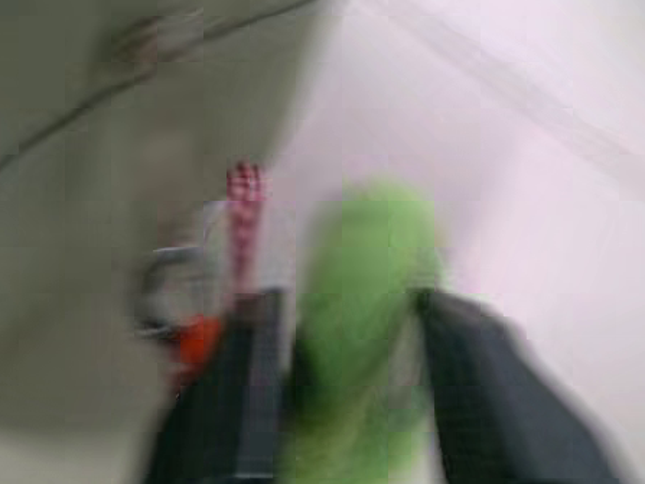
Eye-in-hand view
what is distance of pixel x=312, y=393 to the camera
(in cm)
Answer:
8.7
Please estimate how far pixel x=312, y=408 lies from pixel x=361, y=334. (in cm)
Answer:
1.4
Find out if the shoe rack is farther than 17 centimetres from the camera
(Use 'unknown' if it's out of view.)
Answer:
unknown
